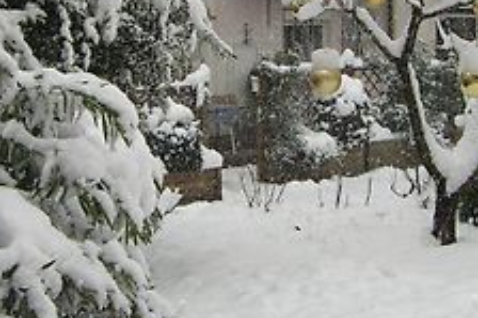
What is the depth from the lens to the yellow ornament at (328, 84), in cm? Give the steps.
Edges: (310, 80), (342, 80)
Real size across the line of sight ≈ 22.8 cm
Apparent size = 342 − 310 = 32 px
Focal length ≈ 1030 px
Depth = focal length × real size ÷ apparent size = 1030 × 22.8 ÷ 32 = 733.9 cm
